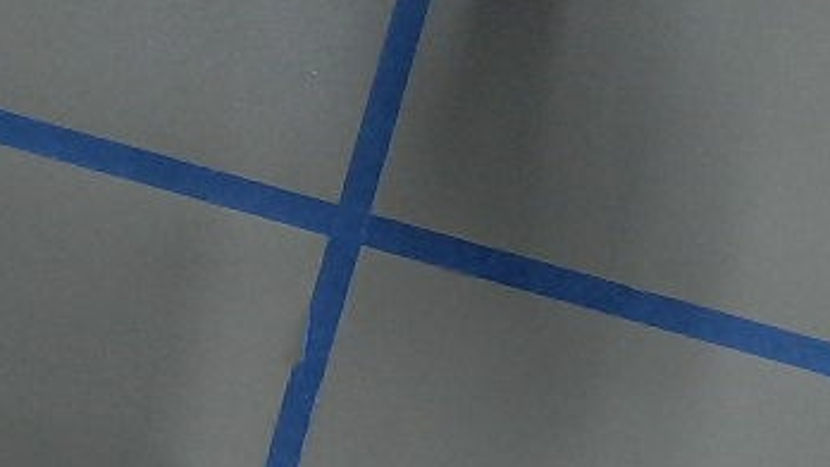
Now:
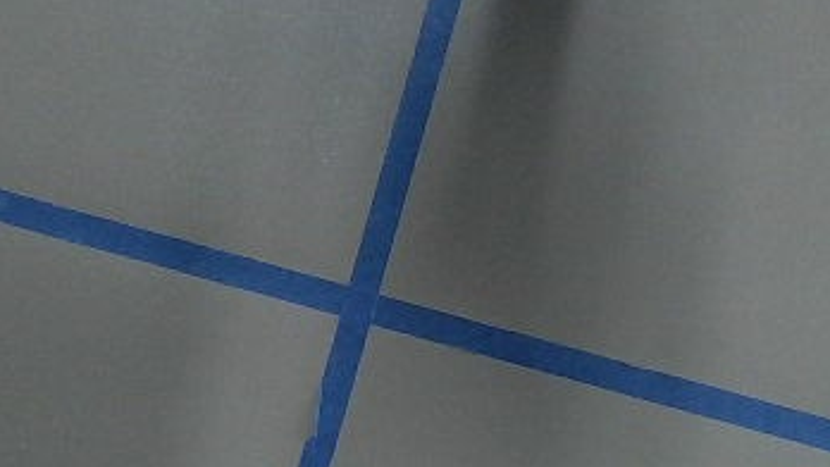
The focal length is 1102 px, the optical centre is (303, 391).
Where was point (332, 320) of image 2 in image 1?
[321, 240]
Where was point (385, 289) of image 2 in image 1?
[376, 208]
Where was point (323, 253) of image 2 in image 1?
[312, 171]
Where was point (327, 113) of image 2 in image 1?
[317, 22]
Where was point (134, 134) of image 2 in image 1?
[113, 44]
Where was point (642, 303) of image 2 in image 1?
[646, 224]
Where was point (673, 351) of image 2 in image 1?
[678, 274]
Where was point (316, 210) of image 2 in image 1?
[304, 125]
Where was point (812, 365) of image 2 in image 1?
[822, 290]
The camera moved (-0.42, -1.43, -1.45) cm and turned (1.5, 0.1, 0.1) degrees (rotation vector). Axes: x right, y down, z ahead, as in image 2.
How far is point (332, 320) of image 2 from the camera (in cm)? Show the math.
In image 1: (321, 240)
Lens distortion: small
With the camera's turn undone = (321, 240) rotated by (-1.5, -0.1, -0.1) degrees = (319, 269)
Disparity in y = 269 - 320 = -51 px
Pixels from centre = 269 - 391 = -122 px
Depth = (focal length · move down - pixels from centre · move ahead) / disparity = (1102 · (-1.43) - (-122) · (-1.45)) / (-51) = (-1575.86 - 176.9) / (-51) = -1752.76 / (-51) = 34.4 cm
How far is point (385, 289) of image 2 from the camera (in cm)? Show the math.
In image 1: (376, 208)
Lens distortion: small
With the camera's turn undone = (376, 208) rotated by (-1.5, -0.1, -0.1) degrees = (373, 237)
Disparity in y = 237 - 289 = -52 px
Pixels from centre = 237 - 391 = -154 px
Depth = (focal length · move down - pixels from centre · move ahead) / disparity = (1102 · (-1.43) - (-154) · (-1.45)) / (-52) = (-1575.86 - 223.3) / (-52) = -1799.16 / (-52) = 34.6 cm
